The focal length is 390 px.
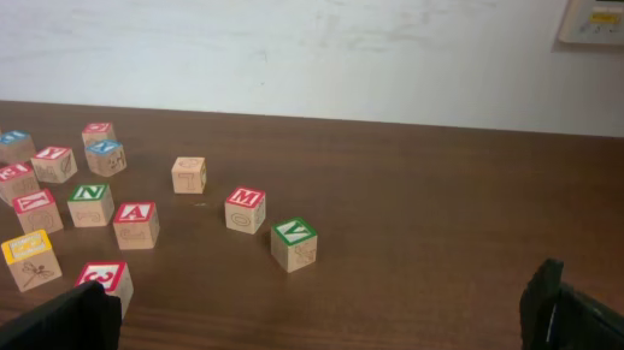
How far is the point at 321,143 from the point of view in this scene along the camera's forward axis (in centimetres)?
55.7

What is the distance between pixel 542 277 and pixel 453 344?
8.96 inches

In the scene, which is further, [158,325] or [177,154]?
[177,154]

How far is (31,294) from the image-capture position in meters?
0.300

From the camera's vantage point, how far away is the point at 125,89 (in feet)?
2.027

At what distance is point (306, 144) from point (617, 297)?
37.0cm

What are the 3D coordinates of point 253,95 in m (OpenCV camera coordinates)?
(-0.094, -0.128, 0.622)

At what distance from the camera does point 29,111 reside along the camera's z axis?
0.598m

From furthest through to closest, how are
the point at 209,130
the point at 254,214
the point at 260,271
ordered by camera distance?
the point at 209,130
the point at 254,214
the point at 260,271

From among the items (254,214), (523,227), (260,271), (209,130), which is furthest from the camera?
(209,130)

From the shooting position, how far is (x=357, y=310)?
1.011 ft

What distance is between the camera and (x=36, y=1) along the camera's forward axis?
0.548 metres

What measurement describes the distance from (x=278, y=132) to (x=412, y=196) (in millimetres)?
226

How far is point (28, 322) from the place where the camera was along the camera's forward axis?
0.219ft

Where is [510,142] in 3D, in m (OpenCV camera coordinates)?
(0.302, -0.050, 0.601)

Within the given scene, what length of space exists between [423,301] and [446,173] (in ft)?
0.748

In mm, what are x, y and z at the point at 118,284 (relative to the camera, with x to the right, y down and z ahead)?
(-139, 79, 277)

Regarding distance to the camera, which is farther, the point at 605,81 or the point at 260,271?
the point at 605,81

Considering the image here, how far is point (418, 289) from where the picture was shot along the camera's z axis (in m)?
0.333

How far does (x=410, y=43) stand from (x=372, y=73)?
2.71 inches

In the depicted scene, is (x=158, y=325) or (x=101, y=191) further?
(x=101, y=191)

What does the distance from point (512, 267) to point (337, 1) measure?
0.405m

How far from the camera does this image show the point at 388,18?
0.558 m
